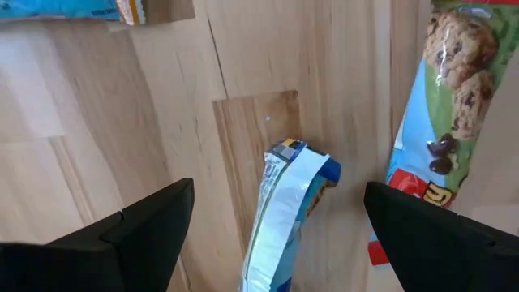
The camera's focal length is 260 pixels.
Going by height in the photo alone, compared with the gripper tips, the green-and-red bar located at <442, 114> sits higher.
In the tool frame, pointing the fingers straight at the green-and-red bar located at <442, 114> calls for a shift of 0.063 m to the right and 0.032 m up.
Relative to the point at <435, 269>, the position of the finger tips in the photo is higher.
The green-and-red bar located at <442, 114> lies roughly 0.071 m from the fingertips.
